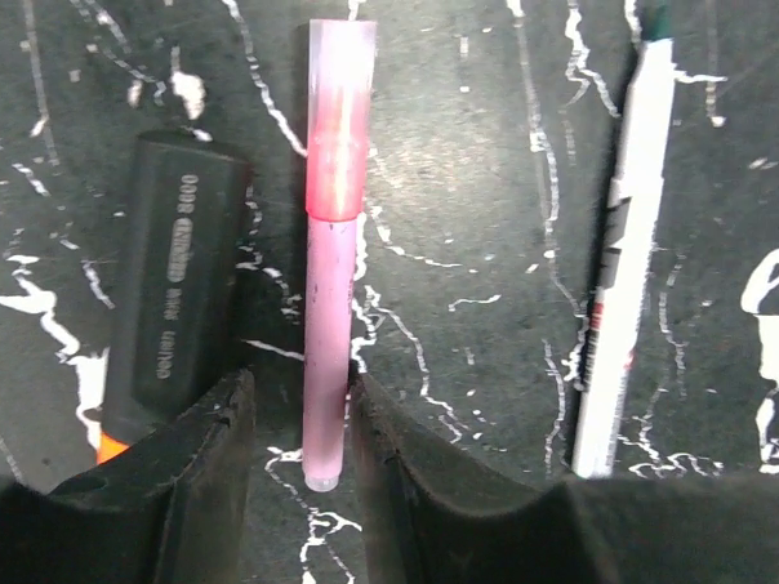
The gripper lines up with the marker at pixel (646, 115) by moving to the right.
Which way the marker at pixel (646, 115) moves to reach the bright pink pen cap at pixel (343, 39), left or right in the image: left.
